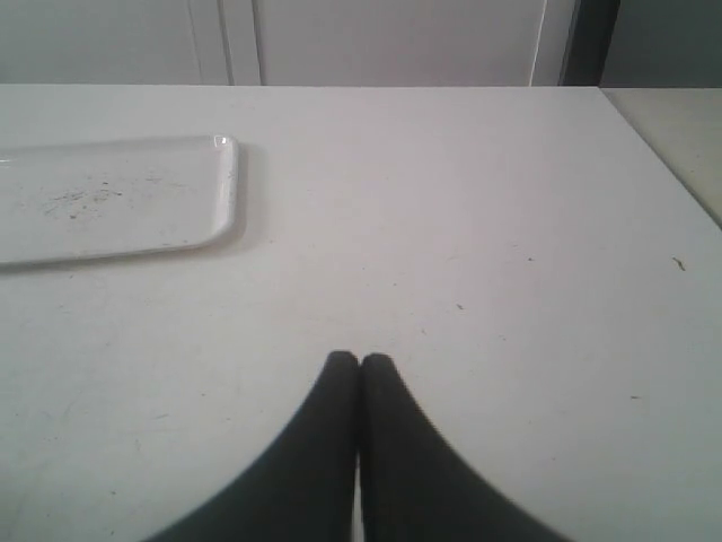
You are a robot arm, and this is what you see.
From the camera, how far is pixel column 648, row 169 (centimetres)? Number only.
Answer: 51.7
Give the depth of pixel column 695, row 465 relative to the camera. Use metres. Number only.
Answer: 0.275
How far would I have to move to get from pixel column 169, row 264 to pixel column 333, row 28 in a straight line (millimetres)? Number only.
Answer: 508
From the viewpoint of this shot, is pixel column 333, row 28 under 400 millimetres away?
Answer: Nope
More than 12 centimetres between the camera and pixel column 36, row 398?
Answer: Yep
